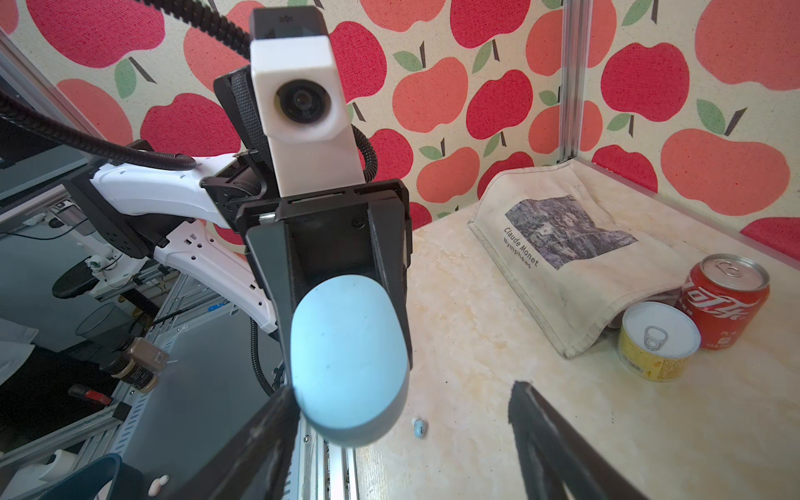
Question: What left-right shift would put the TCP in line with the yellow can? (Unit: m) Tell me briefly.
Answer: 0.322 meters right, roughly.

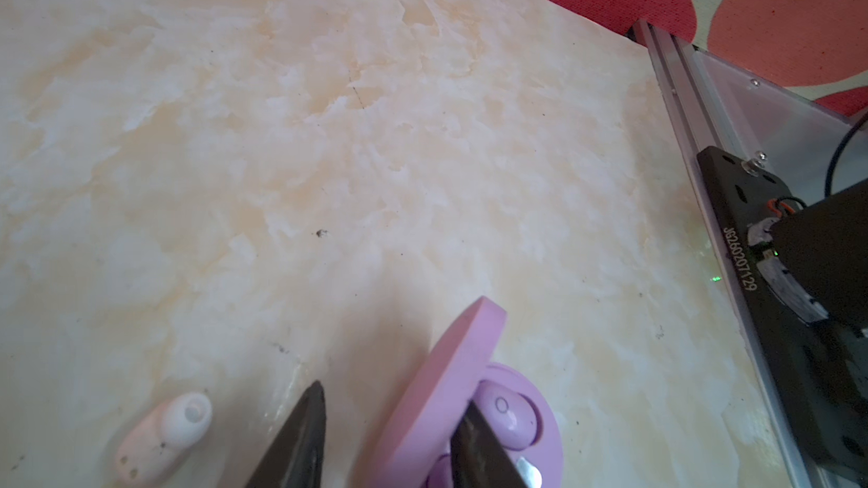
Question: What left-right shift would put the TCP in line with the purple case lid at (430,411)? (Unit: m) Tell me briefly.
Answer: 0.010 meters right, roughly.

